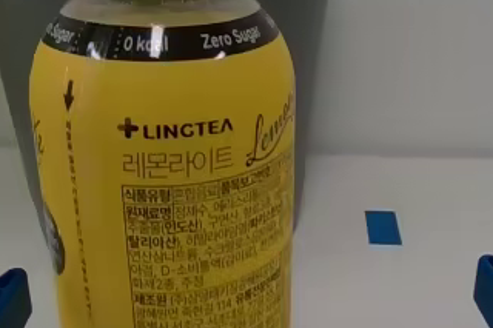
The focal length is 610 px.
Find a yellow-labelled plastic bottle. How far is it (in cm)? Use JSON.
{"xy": [164, 122], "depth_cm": 11.8}
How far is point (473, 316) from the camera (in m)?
0.291
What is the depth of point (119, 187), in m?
0.123
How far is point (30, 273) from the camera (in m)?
0.323
